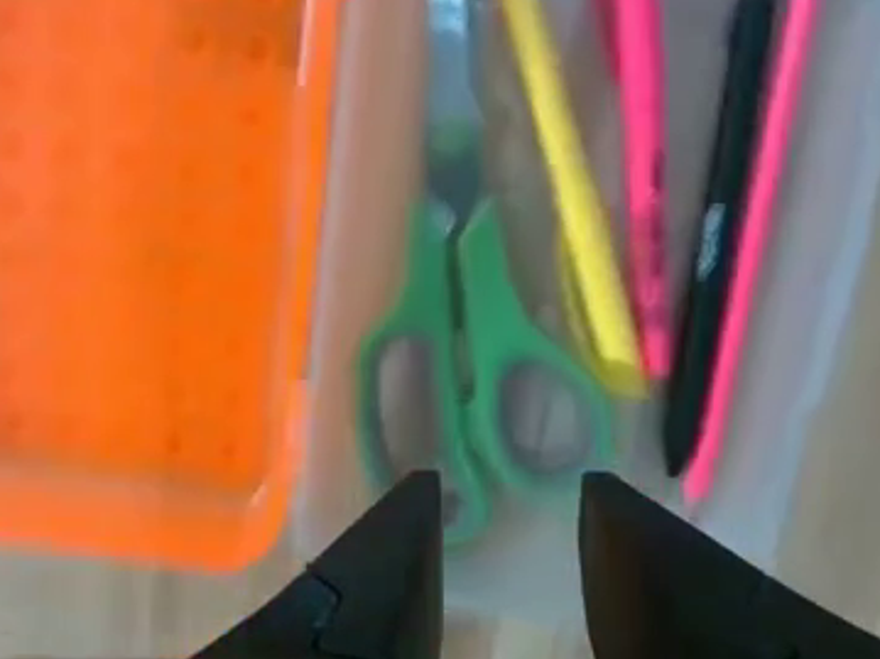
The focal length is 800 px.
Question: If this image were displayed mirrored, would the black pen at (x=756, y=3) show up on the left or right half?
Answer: Left

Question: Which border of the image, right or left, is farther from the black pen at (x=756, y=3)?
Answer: Left

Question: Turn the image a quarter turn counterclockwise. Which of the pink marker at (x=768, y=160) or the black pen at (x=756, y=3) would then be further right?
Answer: The pink marker

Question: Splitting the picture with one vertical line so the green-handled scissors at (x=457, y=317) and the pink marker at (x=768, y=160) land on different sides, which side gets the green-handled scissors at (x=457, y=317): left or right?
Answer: Left

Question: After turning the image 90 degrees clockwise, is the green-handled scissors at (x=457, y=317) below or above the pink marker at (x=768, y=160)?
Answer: Above

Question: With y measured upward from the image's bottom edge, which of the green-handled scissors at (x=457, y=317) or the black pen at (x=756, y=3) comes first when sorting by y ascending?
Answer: The green-handled scissors

